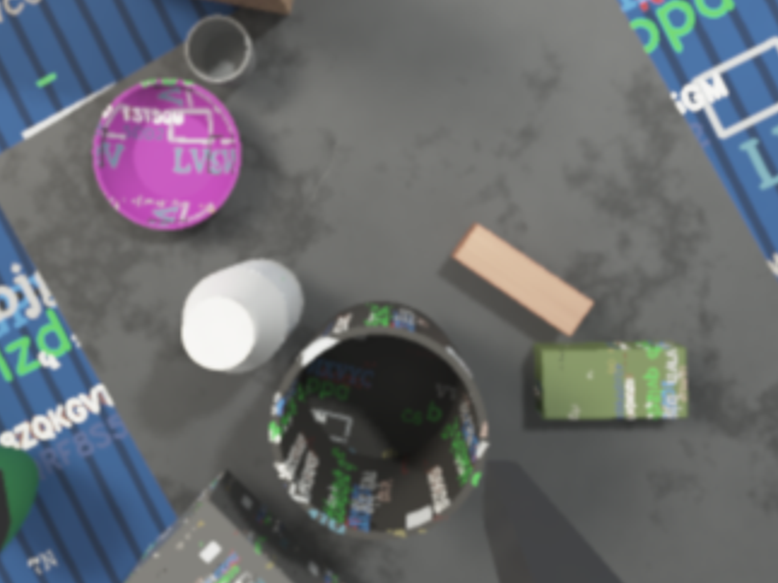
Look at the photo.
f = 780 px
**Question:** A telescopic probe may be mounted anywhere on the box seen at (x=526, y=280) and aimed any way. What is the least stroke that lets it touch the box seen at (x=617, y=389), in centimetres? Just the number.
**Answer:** 0.7

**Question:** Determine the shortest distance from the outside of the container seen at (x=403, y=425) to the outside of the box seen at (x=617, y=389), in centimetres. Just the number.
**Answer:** 3.9

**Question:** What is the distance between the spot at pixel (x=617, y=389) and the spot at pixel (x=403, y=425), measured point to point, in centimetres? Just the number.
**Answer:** 11.4

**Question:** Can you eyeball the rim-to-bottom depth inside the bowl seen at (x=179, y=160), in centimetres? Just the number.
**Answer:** 1.7

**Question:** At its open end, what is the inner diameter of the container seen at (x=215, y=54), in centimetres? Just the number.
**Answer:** 3.2

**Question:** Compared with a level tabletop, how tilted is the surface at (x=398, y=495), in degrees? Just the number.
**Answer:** 89

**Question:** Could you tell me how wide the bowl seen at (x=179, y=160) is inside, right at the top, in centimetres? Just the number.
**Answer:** 7.6

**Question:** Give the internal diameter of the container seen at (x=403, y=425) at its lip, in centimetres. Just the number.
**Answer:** 8.5

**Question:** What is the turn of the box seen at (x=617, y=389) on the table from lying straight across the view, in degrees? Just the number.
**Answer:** 2

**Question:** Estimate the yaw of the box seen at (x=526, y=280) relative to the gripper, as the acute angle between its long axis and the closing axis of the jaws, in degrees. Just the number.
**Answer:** 35

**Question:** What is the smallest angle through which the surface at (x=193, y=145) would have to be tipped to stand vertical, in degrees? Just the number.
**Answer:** 90

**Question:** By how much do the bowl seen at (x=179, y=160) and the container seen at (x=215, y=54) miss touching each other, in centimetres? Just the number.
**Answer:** 0.5

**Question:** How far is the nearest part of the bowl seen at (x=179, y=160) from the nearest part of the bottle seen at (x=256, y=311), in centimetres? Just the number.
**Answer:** 3.0

